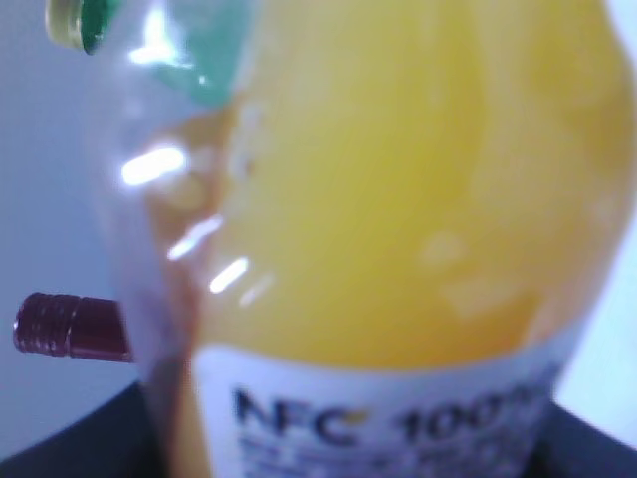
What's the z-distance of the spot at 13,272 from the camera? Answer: 29.9 cm
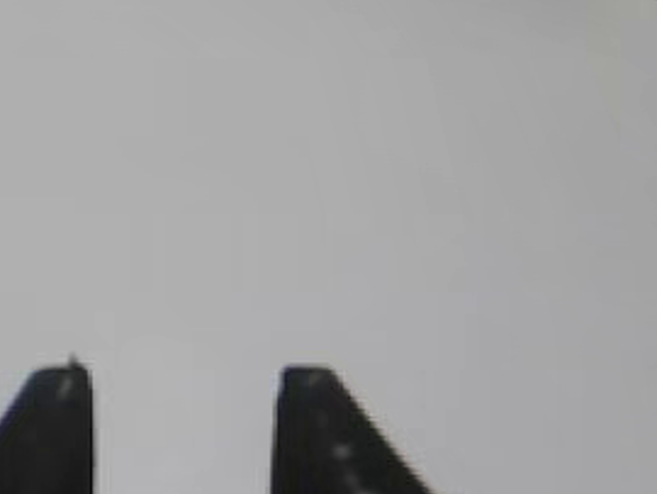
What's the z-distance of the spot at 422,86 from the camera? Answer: 47.2 cm
